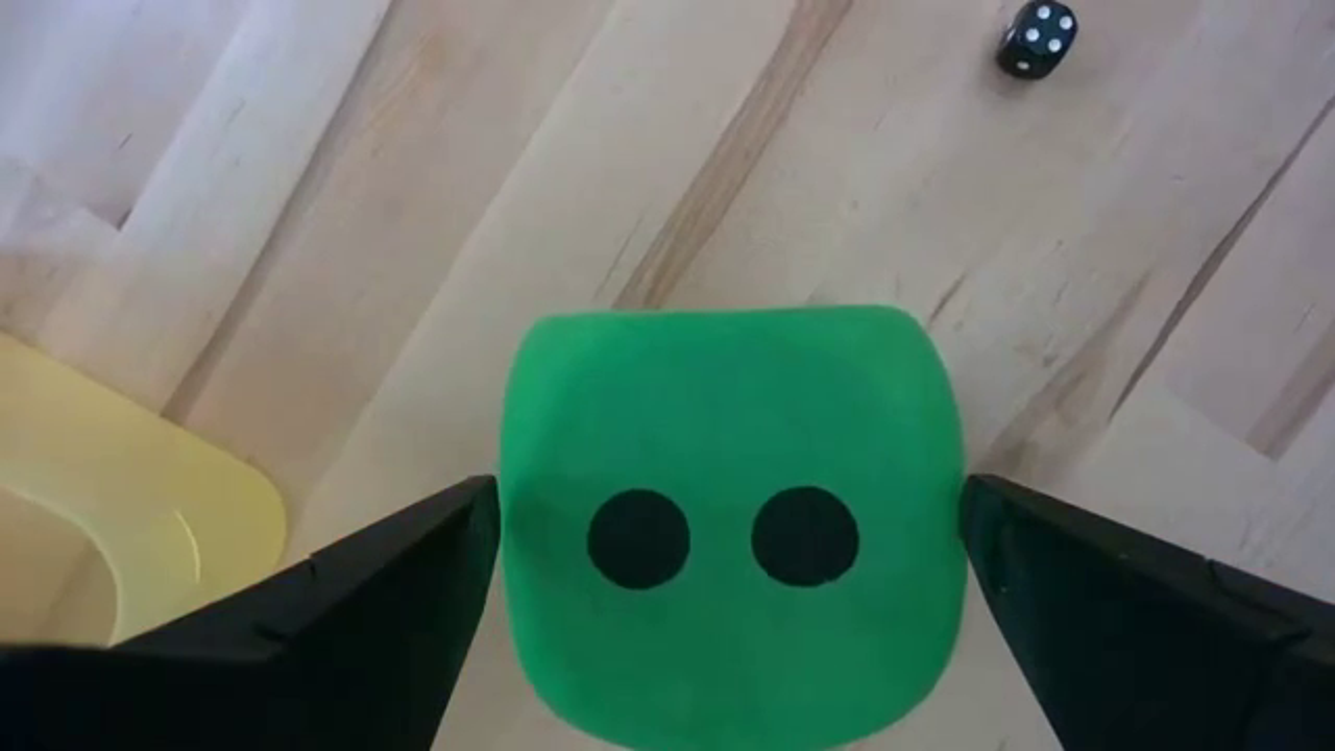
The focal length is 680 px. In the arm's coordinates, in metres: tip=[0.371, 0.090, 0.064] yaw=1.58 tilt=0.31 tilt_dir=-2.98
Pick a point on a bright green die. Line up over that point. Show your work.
Bright green die: at (729, 520)
Spot straight below the gripper: (735, 499)
Gap right in the image ≈ -0.001 m
Gap up in the image ≈ -0.004 m
Image right, in the arm's axes = (cos(yaw), sin(yaw)) = (cos(1.58), sin(1.58)) = (-0.009, 1.000)
Image up, in the arm's axes = (-sin(yaw), cos(yaw)) = (-1.000, -0.009)
Move = gap right · image right + gap up · image up = -0.001 · (-0.009, 1.000) + (-0.004) · (-1.000, -0.009) = (0.004, -0.001) m
Goal = tip + move = (0.371, 0.090) + (0.004, -0.001) = (0.375, 0.089) m
Length of the move = √(0.004² + (-0.001)²) = 0.004 m
Lined up to begin with (within 0.02 m)? 0.004 < 0.02, so yes
